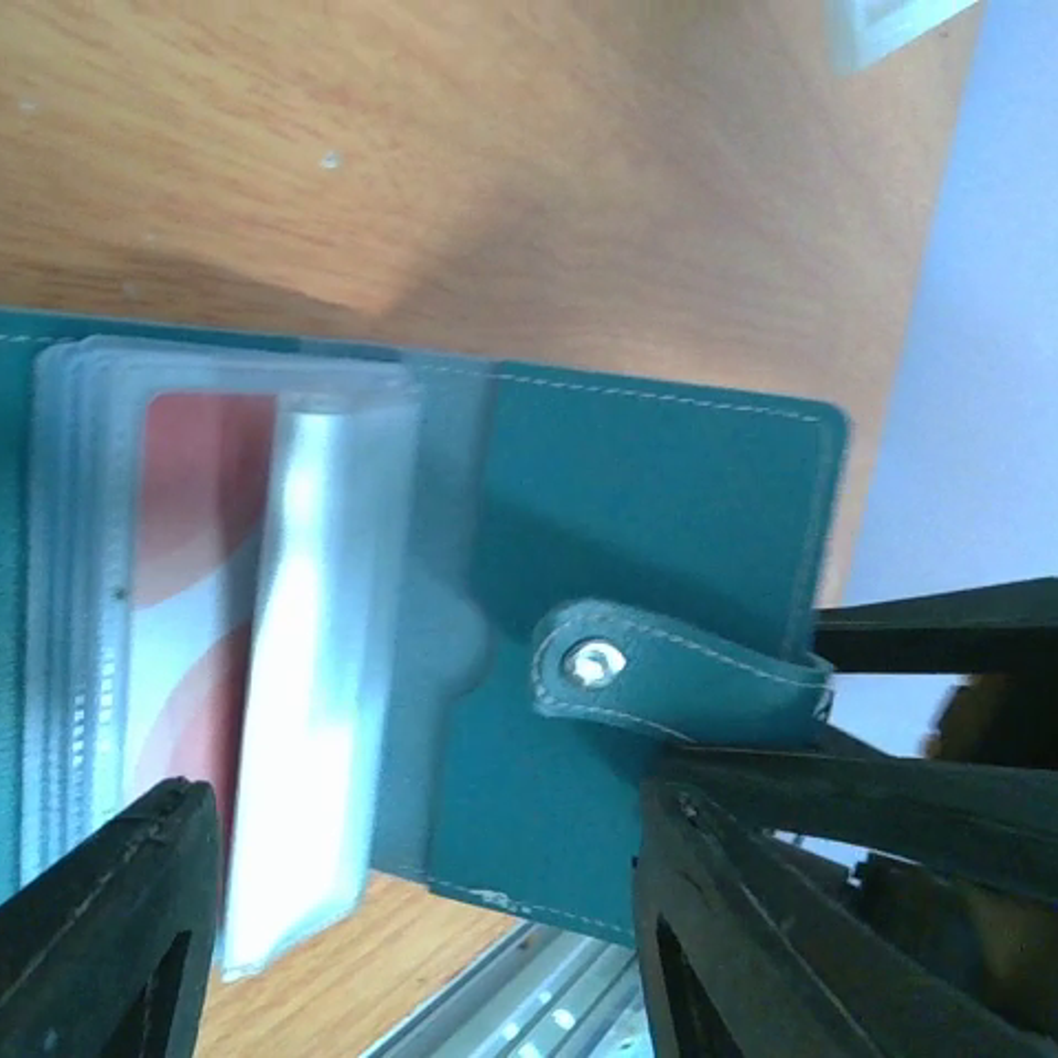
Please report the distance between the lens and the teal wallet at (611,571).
13.9 centimeters.
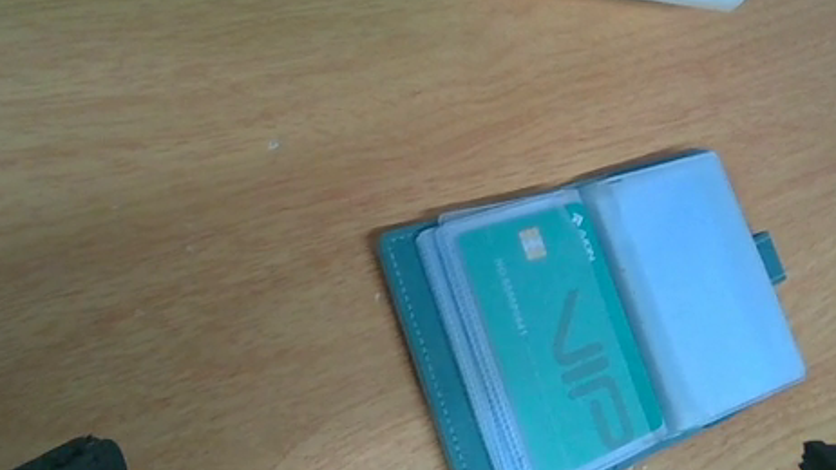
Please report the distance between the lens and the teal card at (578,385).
23.9 centimeters.
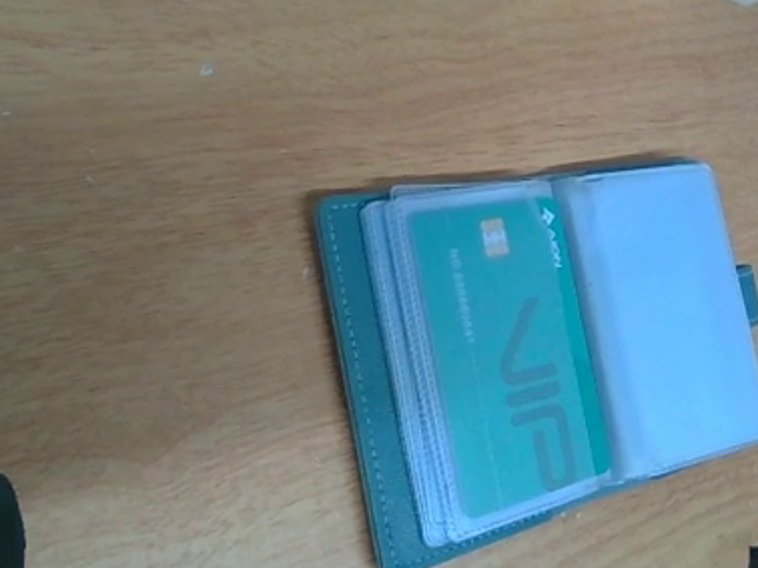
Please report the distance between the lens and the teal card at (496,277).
22.9 centimeters.
